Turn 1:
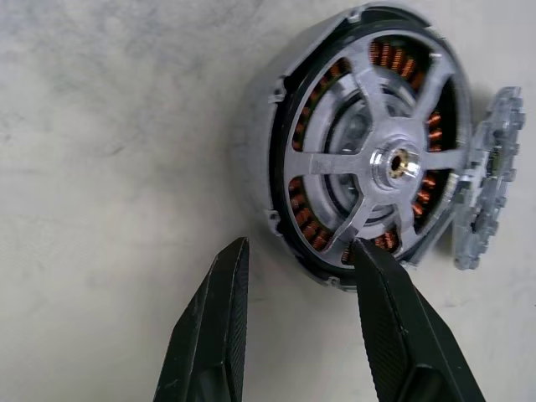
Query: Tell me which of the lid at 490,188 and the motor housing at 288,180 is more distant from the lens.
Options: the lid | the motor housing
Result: the lid
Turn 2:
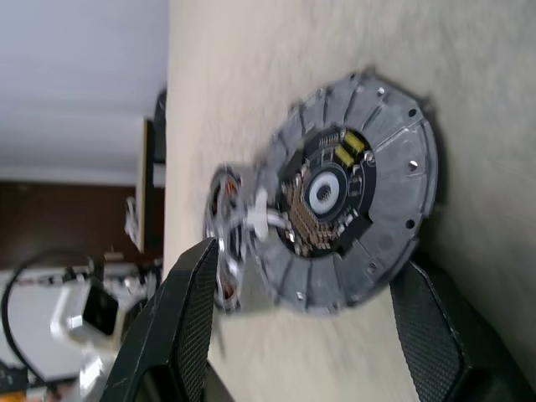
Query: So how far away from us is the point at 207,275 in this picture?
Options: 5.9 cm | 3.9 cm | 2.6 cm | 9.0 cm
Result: 9.0 cm
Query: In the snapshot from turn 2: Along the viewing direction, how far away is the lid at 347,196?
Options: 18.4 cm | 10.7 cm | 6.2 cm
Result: 10.7 cm
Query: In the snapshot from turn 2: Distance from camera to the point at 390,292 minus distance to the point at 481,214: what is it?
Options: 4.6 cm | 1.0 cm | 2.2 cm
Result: 2.2 cm
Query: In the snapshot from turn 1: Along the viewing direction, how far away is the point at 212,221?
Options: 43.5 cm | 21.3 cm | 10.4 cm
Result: 10.4 cm
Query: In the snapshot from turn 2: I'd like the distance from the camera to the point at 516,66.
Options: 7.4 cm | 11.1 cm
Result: 7.4 cm
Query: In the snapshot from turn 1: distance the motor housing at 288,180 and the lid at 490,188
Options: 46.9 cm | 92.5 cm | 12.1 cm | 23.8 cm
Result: 12.1 cm
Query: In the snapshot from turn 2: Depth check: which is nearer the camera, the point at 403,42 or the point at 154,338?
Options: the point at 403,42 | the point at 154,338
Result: the point at 154,338
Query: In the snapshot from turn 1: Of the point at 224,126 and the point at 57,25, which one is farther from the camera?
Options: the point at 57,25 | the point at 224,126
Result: the point at 224,126
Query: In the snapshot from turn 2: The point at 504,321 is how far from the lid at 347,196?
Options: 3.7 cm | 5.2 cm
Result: 5.2 cm
